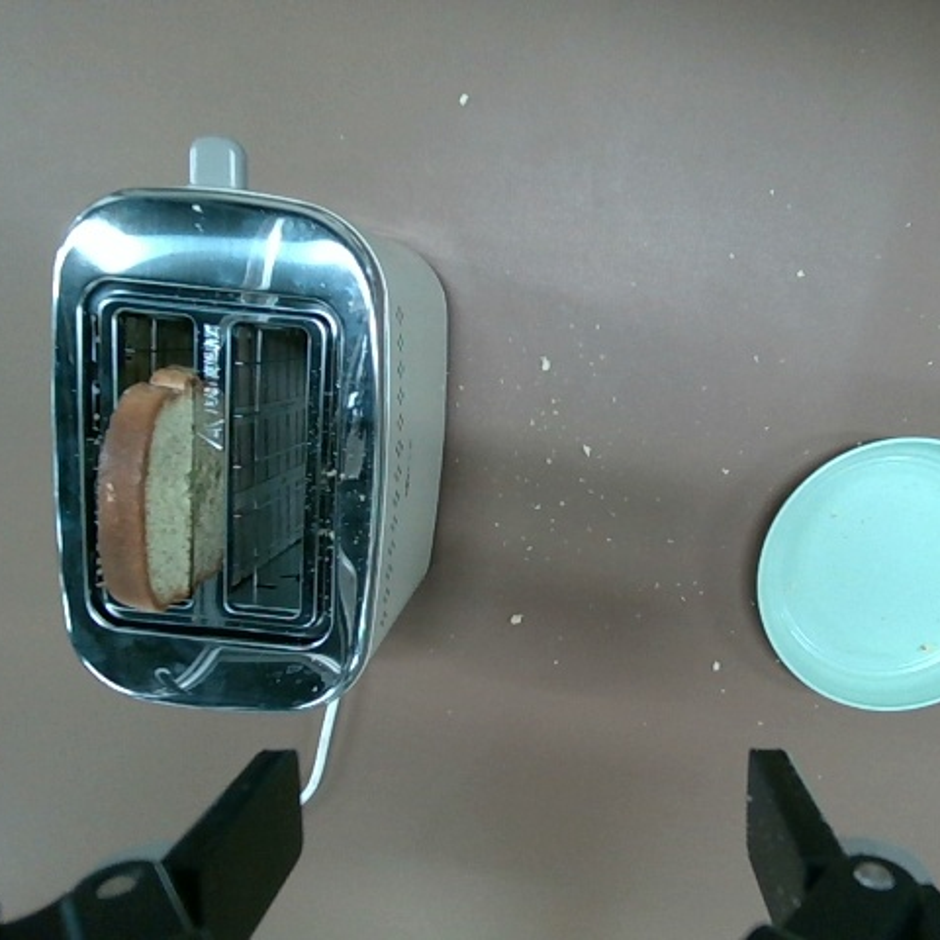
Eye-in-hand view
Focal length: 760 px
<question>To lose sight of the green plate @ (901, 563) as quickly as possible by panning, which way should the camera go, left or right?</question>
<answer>left</answer>
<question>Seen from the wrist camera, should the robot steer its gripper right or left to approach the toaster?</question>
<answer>left</answer>
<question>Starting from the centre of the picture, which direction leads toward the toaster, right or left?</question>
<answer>left</answer>
